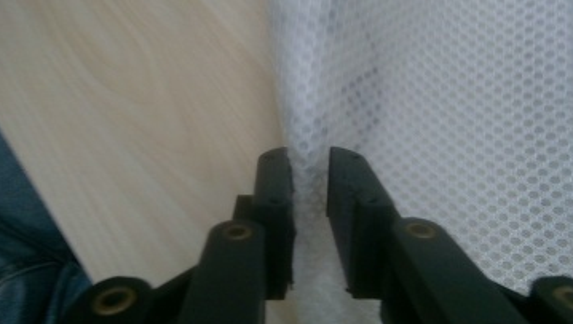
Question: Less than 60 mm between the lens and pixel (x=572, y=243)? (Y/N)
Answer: N

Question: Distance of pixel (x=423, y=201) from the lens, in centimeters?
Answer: Approximately 10.8 cm

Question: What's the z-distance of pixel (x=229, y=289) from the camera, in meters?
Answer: Approximately 0.054 m

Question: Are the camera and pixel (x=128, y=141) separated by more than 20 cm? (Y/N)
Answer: N

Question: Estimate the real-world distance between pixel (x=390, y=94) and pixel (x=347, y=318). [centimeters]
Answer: Approximately 7.0 cm

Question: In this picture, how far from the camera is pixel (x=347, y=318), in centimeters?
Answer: Approximately 9.8 cm

